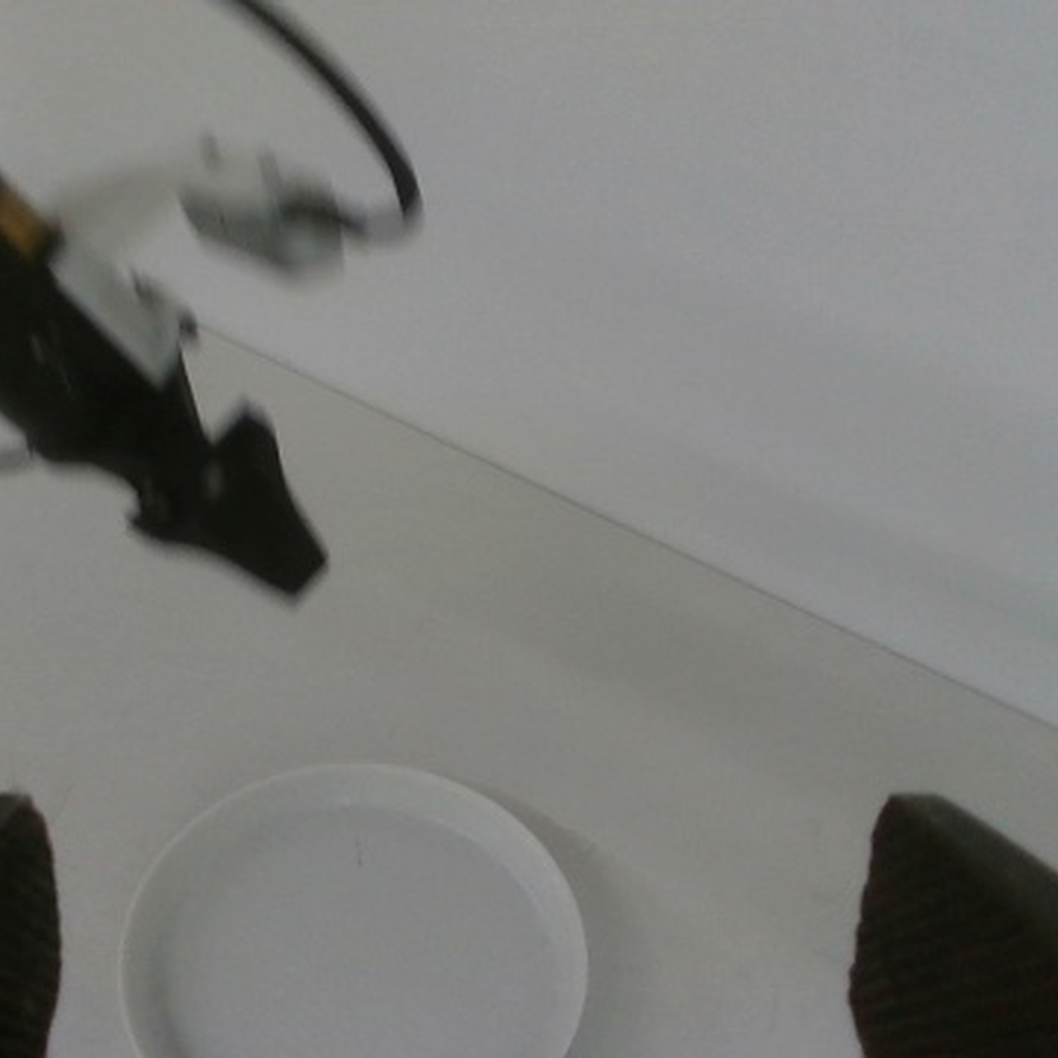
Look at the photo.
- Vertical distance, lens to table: 50.3 centimeters
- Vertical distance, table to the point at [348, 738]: 0.0 centimeters
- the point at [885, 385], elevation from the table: 13.6 centimeters
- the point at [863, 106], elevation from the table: 26.2 centimeters
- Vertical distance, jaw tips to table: 40.1 centimeters
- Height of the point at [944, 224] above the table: 22.2 centimeters
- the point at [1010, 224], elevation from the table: 23.1 centimeters
